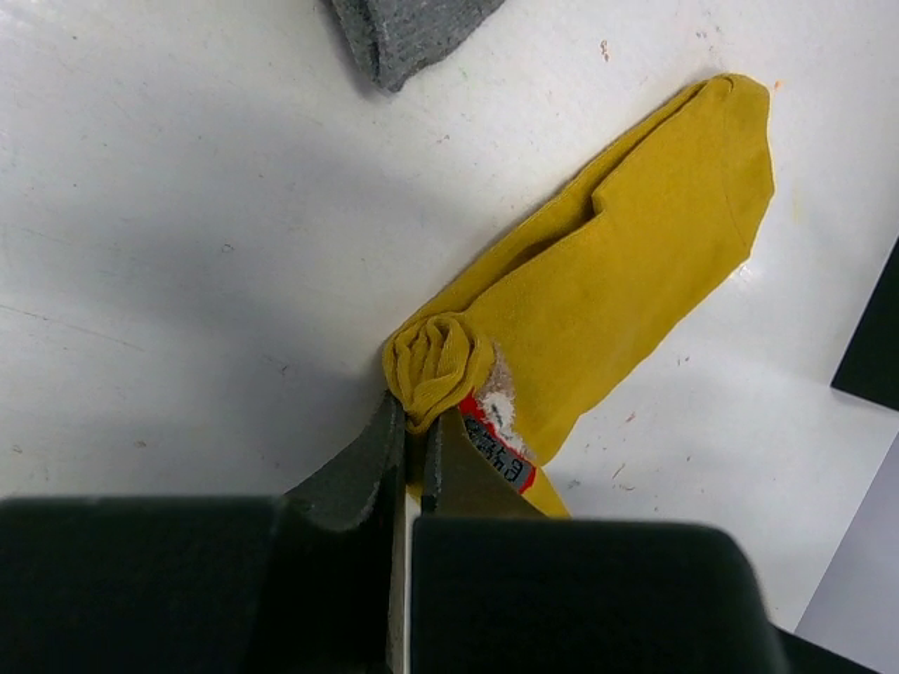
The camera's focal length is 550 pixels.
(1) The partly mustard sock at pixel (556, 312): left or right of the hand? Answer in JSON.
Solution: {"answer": "right"}
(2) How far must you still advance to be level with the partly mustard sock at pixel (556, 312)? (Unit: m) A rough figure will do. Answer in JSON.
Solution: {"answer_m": 0.04}
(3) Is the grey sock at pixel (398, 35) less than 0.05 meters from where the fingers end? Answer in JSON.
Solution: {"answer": false}
